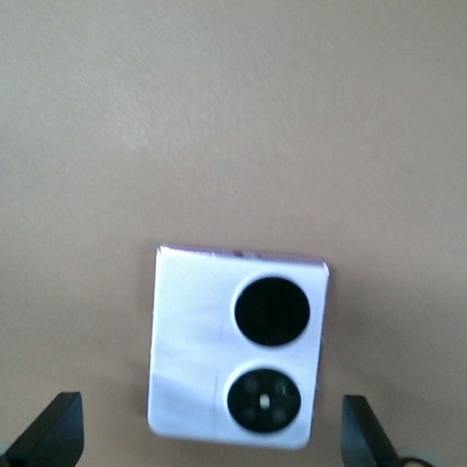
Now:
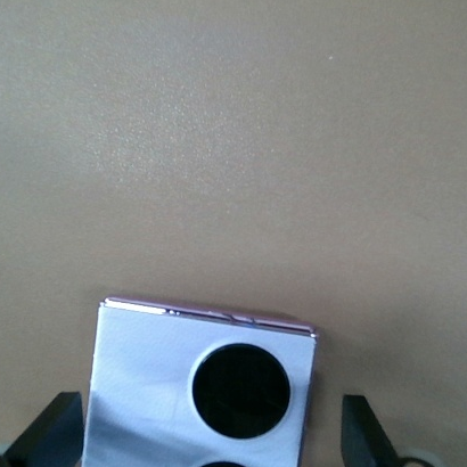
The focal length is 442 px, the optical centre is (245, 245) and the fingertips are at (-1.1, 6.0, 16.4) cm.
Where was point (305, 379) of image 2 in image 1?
[321, 302]
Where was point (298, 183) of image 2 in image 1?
[308, 149]
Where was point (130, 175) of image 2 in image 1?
[171, 149]
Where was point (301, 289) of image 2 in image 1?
[314, 233]
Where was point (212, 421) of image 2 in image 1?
[251, 334]
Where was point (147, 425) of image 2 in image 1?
[200, 343]
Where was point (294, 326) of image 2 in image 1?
[311, 260]
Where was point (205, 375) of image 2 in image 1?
[243, 300]
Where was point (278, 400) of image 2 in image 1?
[302, 316]
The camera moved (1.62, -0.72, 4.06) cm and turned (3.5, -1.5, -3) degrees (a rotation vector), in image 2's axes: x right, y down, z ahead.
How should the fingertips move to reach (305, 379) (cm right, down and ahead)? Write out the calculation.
Match in image 1: (321, 302)
Lens distortion: small
Corrected for the turn = (321, 302) rotated by (-3.5, 1.5, 3) degrees = (330, 334)
Parallax in y = 334 − 379 = -45 px
Pixels from centre = 334 − 245 = 89 px
Depth = (focal length × move down − pixels from centre × move ahead) ÷ parallax = (442 × (-0.72) − 89 × 4.06) ÷ (-45) = (-318.24 − 361.34) ÷ (-45) = -679.58 ÷ (-45) = 15.1 cm
Right of the camera = (x − centre x) × depth ÷ focal length = (305 − 245) × 15.1 ÷ 442 = 2.0 cm
Down from the camera = (y − centre y) × depth ÷ focal length = (379 − 245) × 15.1 ÷ 442 = 4.6 cm
From the fingertips = (right, down, depth) − fingertips = (2.0, 4.6, 15.1) − (-1.1, 6.0, 16.4) = (3.1, -1.4, -1.3) cm
Between the fingers? maybe
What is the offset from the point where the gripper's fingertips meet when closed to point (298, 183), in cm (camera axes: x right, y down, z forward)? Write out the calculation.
Match in image 1: (308, 149)
Lens distortion: small
Corrected for the turn = (308, 149) rotated by (-3.5, 1.5, 3) degrees = (323, 180)
Parallax in x = 323 − 298 = 25 px
Pixels from centre = 323 − 245 = 78 px
Depth = (focal length × move right − pixels from centre × move ahead) ÷ parallax = (442 × 1.62 − 78 × 4.06) ÷ 25 = (716.04 − 316.68) ÷ 25 = 399.36 ÷ 25 = 16.0 cm
Right of the camera = (x − centre x) × depth ÷ focal length = (298 − 245) × 16.0 ÷ 442 = 1.9 cm
Down from the camera = (y − centre y) × depth ÷ focal length = (183 − 245) × 16.0 ÷ 442 = -2.2 cm
From the fingertips = (right, down, depth) − fingertips = (1.9, -2.2, 16.0) − (-1.1, 6.0, 16.4) = (3.0, -8.2, -0.4) cm
Between the fingers? no
